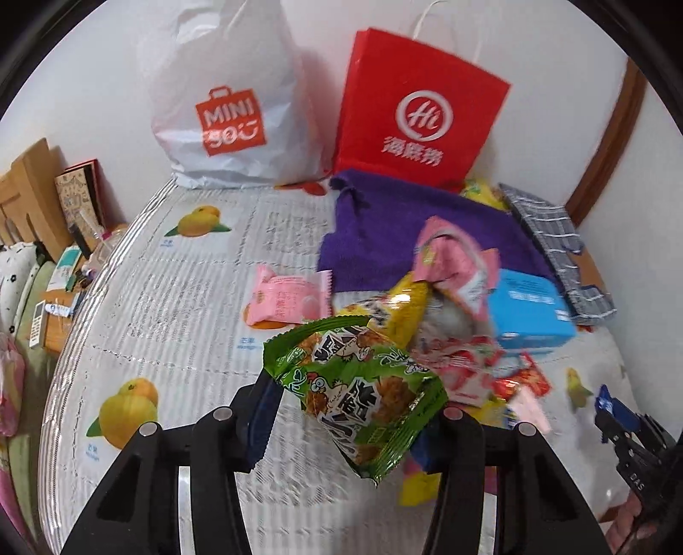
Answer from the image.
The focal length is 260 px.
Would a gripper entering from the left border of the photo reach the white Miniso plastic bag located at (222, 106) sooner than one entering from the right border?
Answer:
yes
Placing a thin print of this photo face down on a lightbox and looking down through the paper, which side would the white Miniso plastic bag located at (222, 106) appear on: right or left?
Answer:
right
